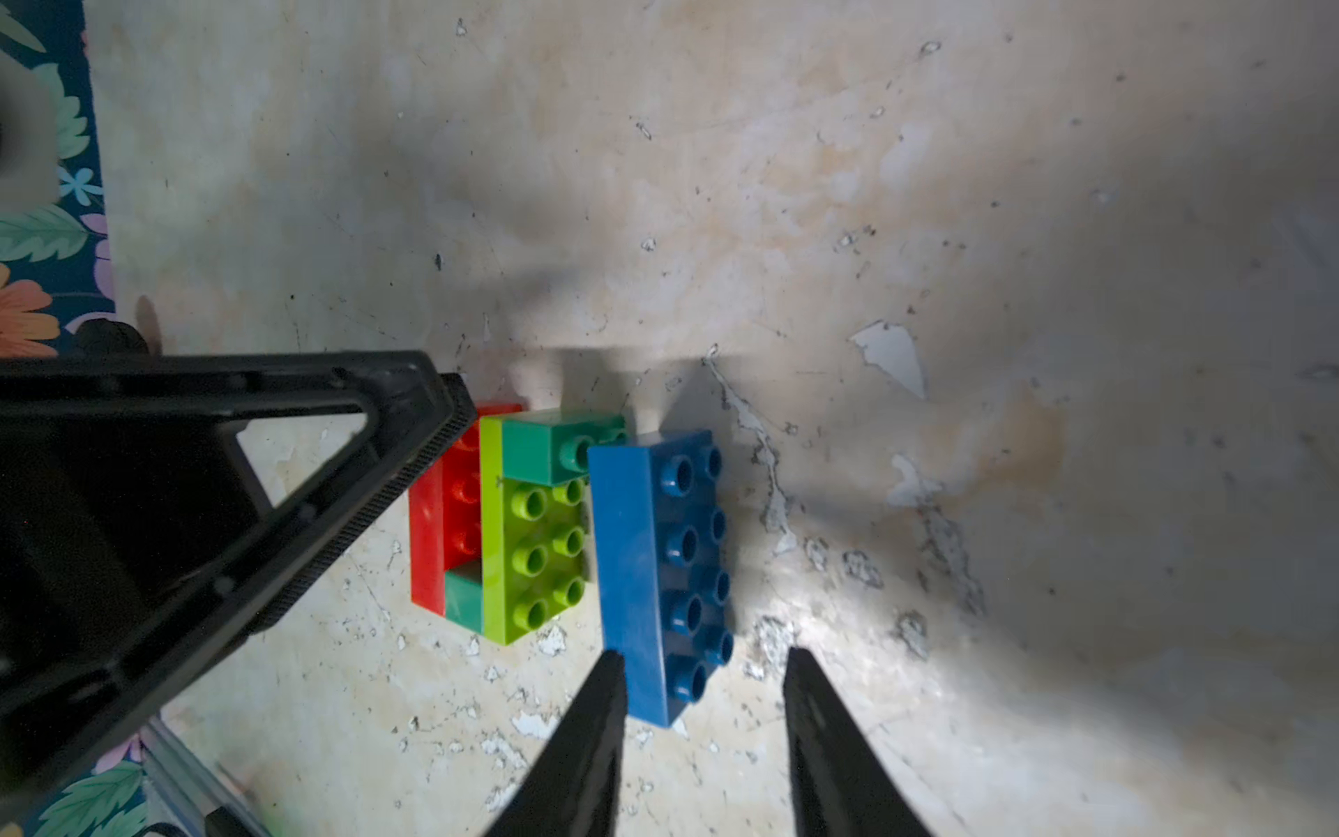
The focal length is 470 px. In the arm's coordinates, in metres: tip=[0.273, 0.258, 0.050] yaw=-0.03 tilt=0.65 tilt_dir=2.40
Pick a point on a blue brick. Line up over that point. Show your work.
Blue brick: pixel (653, 566)
Spot straight below the gripper: (764, 598)
Offset right in the image: about -0.014 m
Offset up in the image: about 0.017 m
Image right, in the arm's axes = (cos(yaw), sin(yaw)) = (cos(-0.03), sin(-0.03)) = (1.000, -0.030)
Image up, in the arm's axes = (-sin(yaw), cos(yaw)) = (0.030, 1.000)
Move = offset right * image right + offset up * image up = -0.014 * (1.000, -0.030) + 0.017 * (0.030, 1.000) = (-0.013, 0.017) m
New position = tip + move = (0.273, 0.258) + (-0.013, 0.017) = (0.260, 0.275) m
Distance to move = sqrt((-0.013)^2 + 0.017^2) = 0.021 m
Lined up before moving (within 0.02 m)? 0.021 >= 0.02, so no
